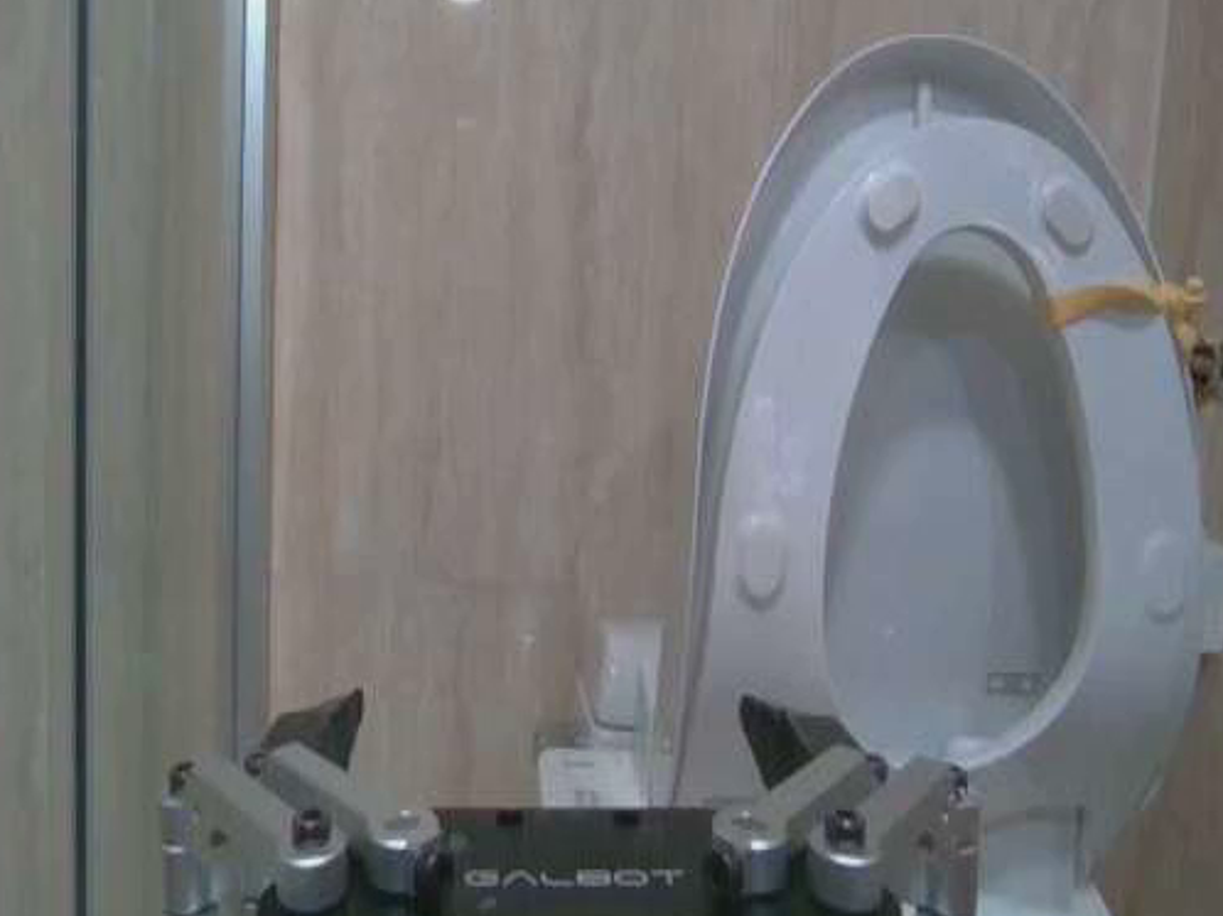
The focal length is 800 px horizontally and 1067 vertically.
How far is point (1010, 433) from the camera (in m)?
0.65
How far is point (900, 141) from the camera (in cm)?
62.5
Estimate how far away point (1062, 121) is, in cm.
63.3
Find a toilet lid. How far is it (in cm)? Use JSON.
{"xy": [949, 529], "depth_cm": 67.6}
